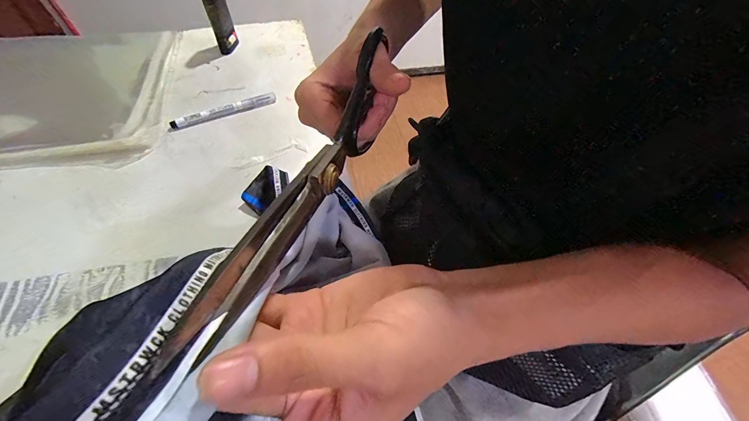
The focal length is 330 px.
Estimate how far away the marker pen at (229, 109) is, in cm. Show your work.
Edge pixels: (170, 126), (275, 96)
Physical span across the view ≈ 15.0 cm
Span in pixels = sqrt((275 - 170)^2 + (126 - 96)^2) = 109 px
Distance from the camera = focal length * physical span / span in pixels = 330 * 15.0 / 109 = 45.4 cm
